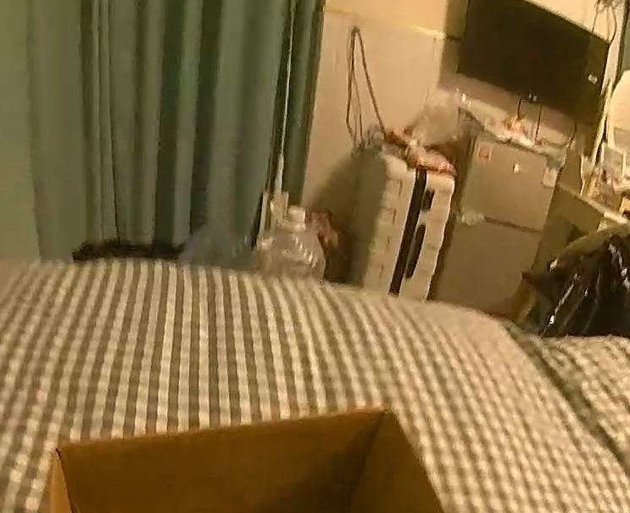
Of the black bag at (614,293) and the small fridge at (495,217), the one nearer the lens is the black bag.
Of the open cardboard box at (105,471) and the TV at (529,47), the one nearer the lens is the open cardboard box.
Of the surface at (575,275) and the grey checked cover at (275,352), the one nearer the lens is the grey checked cover at (275,352).
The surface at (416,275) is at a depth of 1.9 meters.
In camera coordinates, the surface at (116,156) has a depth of 2.1 meters.
